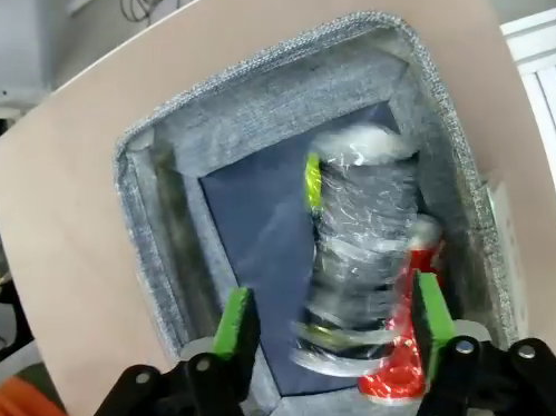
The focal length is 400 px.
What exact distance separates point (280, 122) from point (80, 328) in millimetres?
331

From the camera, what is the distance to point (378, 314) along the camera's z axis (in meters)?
0.212

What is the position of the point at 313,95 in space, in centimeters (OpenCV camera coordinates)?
(2.5, -7.9, 27.6)

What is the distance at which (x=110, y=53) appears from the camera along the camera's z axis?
0.356 m

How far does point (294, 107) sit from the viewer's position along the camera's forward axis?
28.4 cm

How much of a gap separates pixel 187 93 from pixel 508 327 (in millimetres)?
232

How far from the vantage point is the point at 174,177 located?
1.026 feet

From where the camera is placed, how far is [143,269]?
0.878 ft

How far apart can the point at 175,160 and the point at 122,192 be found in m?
0.058

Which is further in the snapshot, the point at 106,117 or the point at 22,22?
the point at 22,22

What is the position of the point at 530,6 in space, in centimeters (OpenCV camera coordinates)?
(71.2, -55.2, 86.6)

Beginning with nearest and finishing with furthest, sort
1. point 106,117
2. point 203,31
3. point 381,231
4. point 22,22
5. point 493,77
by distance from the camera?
point 381,231 → point 493,77 → point 203,31 → point 106,117 → point 22,22

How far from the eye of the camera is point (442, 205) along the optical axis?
10.27 inches

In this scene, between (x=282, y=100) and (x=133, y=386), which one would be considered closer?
(x=133, y=386)

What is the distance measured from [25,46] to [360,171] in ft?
6.094

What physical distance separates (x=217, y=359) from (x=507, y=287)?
0.163m

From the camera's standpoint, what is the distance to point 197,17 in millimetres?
318

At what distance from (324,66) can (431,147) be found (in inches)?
3.55

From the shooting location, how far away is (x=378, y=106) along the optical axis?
0.271 metres

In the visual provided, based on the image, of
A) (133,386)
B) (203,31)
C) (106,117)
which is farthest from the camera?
(106,117)

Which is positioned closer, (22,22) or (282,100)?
(282,100)

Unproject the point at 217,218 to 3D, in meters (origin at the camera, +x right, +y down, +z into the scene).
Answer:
(-0.049, 0.009, 0.326)

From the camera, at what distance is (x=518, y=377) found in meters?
0.081
